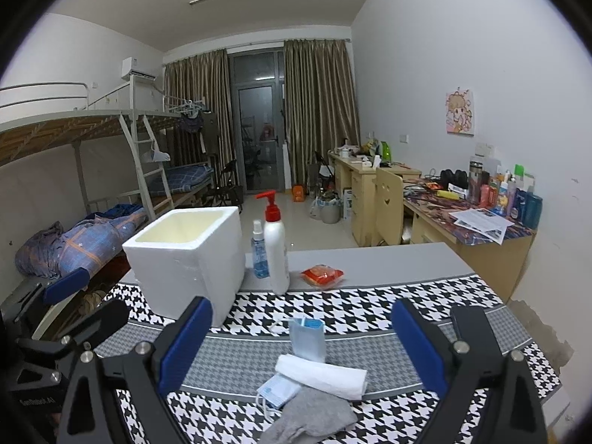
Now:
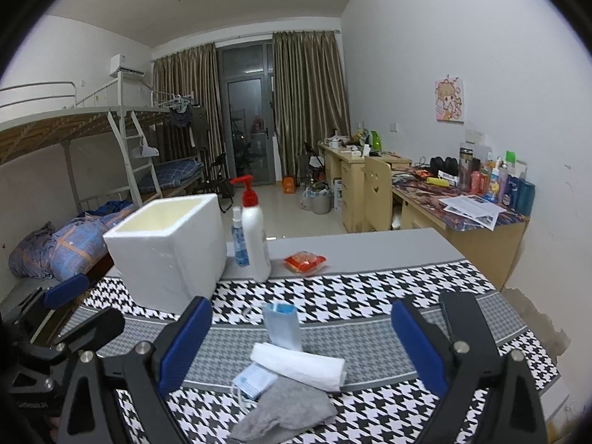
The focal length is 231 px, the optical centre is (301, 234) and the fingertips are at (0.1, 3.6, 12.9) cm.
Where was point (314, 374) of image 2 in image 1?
[337, 384]
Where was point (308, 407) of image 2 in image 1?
[332, 415]
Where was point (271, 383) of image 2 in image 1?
[295, 393]
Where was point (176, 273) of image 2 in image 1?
[200, 285]
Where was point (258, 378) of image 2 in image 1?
[283, 388]
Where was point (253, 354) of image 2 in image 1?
[277, 365]
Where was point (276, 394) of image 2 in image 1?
[301, 403]
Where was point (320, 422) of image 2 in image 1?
[342, 429]
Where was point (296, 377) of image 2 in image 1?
[319, 387]
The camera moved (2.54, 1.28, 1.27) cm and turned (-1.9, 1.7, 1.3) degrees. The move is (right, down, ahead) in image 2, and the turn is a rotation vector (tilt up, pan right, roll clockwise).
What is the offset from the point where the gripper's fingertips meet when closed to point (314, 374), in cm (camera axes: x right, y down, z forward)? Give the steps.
In image 1: (337, 384)
Lens distortion: too large to triangulate
Depth ≈ 21.0 cm
Right of the camera ≈ 1.4 cm
Down from the camera ≈ 14.8 cm
From the fingertips = (right, down, depth) - fingertips = (1.4, 14.8, 21.0) - (0.1, 3.6, 12.9) = (1.3, 11.2, 8.1) cm
Between the fingers? no
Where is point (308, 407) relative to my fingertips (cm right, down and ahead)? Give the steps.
In image 1: (332, 415)
Lens distortion: too large to triangulate
Depth ≈ 19.0 cm
Right of the camera ≈ 0.8 cm
Down from the camera ≈ 18.0 cm
From the fingertips = (right, down, depth) - fingertips = (0.8, 18.0, 19.0) - (0.1, 3.6, 12.9) = (0.7, 14.4, 6.1) cm
Between the fingers? no
